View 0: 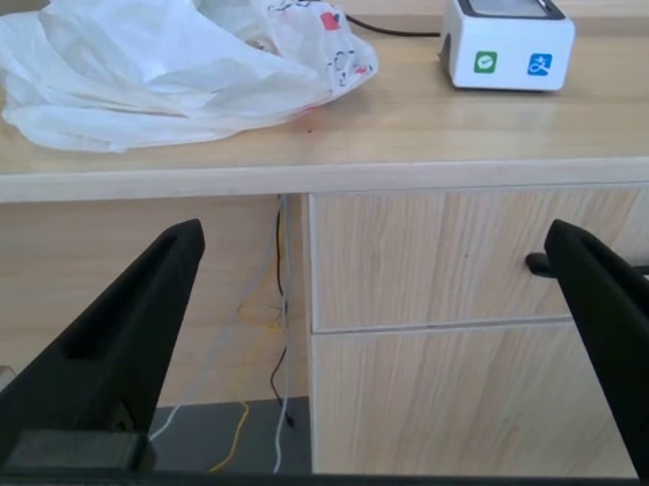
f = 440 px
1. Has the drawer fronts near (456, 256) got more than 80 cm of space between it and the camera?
No.
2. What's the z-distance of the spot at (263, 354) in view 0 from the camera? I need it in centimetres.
~108.1 cm.
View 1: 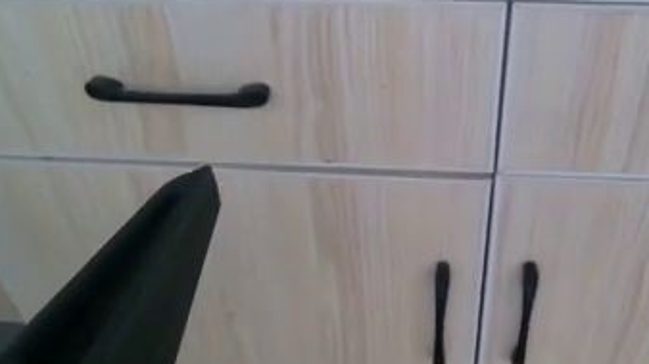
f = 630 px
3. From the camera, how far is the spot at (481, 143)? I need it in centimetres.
~44.4 cm.
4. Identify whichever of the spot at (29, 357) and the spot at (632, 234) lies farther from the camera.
The spot at (632, 234).
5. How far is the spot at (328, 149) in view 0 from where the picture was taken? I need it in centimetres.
~30.6 cm.
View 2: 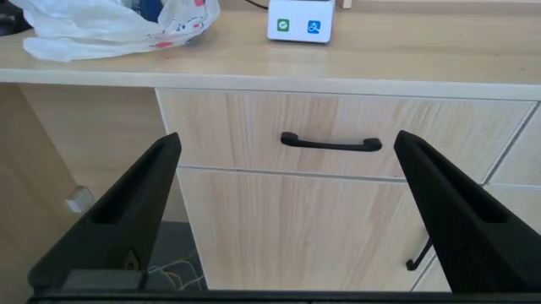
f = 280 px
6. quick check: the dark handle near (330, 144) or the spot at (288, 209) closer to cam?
The dark handle near (330, 144).
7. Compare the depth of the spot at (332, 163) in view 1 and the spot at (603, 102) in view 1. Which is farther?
The spot at (332, 163) in view 1.
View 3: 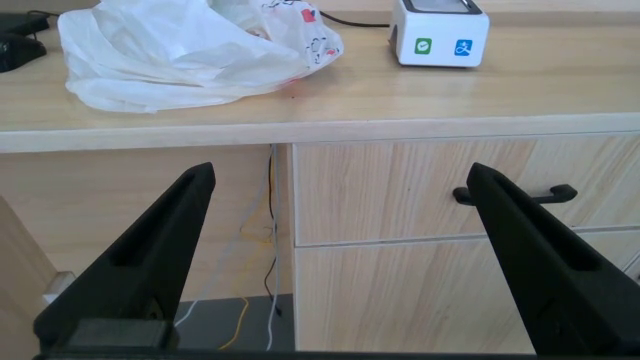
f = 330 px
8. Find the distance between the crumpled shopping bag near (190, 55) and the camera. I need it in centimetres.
~23.8 cm.
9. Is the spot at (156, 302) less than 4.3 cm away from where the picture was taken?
No.
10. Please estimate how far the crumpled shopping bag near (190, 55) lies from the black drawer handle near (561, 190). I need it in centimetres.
~39.3 cm.
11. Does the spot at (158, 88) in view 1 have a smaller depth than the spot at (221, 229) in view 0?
Yes.
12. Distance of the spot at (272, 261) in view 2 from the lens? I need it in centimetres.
~57.6 cm.
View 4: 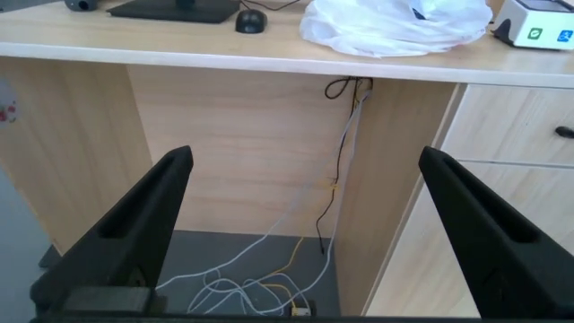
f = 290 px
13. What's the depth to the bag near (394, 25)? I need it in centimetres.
~39.9 cm.
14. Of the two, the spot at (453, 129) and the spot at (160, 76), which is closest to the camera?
The spot at (453, 129).
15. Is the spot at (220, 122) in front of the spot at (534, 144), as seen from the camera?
No.
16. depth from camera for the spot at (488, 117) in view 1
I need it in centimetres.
~43.1 cm.
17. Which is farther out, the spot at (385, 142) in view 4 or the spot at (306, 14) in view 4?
The spot at (385, 142) in view 4.
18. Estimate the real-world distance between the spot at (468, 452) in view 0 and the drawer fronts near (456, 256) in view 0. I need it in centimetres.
~33.2 cm.
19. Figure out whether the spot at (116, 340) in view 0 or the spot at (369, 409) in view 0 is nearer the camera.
The spot at (116, 340) in view 0.
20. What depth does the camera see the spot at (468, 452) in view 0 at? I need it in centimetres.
~54.0 cm.
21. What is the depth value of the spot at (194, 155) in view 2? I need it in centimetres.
~39.9 cm.
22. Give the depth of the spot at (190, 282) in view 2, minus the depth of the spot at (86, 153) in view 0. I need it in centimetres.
76.6 cm.
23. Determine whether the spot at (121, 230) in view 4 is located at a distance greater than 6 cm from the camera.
Yes.
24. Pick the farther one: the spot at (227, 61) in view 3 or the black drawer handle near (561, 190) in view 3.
The black drawer handle near (561, 190) in view 3.
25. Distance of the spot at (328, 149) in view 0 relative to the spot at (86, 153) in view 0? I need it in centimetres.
~16.8 cm.
